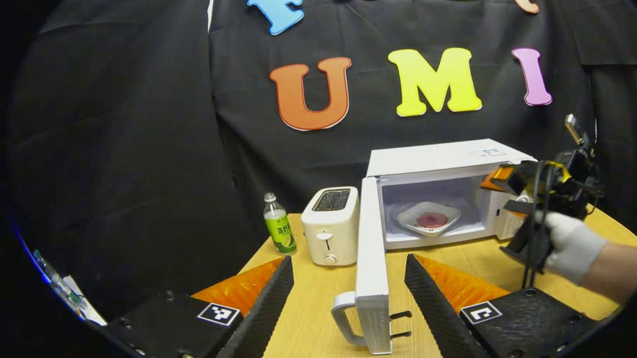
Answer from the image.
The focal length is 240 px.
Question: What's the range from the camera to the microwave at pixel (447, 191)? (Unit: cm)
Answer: The depth is 63.6cm.

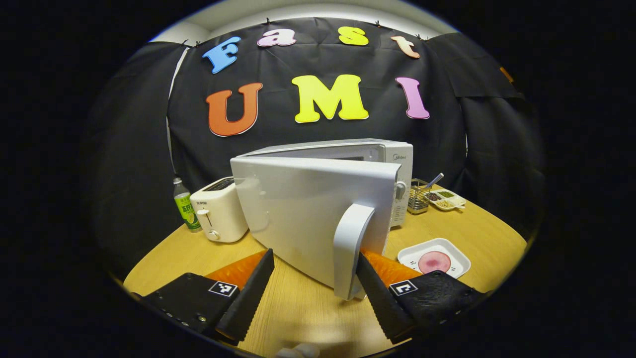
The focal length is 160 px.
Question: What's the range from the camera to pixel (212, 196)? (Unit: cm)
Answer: The depth is 31.6cm.

